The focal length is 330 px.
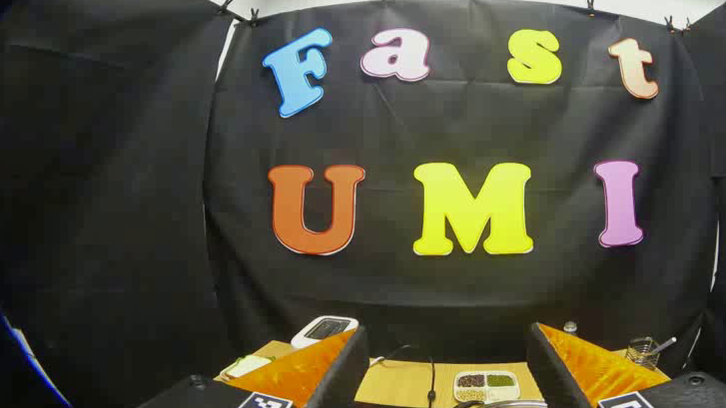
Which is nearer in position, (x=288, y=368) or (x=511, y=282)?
(x=288, y=368)

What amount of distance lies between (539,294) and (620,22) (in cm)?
125.5

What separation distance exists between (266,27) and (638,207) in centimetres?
162.8

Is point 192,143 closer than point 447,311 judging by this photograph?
No

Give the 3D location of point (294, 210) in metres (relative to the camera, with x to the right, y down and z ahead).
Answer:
(-0.226, 0.026, 1.024)

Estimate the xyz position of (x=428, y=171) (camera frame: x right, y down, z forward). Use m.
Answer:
(0.195, -0.112, 0.931)

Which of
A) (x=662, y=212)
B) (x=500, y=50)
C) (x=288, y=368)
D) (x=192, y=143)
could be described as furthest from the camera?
(x=192, y=143)

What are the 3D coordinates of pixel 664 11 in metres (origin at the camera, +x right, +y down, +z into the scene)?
(1.283, -1.053, 0.690)

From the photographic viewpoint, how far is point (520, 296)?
2.729 ft

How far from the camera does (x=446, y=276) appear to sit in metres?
0.896

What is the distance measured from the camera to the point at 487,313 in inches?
33.64

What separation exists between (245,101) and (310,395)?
122.2 centimetres

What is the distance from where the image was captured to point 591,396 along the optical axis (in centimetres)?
6.5

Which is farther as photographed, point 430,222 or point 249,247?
point 249,247

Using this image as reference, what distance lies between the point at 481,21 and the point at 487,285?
102.6 centimetres

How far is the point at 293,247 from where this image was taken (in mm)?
1018

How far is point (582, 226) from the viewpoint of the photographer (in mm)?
776

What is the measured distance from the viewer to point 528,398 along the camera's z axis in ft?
1.804

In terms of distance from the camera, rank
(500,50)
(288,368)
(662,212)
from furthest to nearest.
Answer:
(500,50)
(662,212)
(288,368)

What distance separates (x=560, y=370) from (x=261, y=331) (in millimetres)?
1159

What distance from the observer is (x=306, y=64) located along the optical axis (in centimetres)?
106.6

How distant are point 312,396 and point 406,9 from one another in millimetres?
1263

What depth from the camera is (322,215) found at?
100.1cm
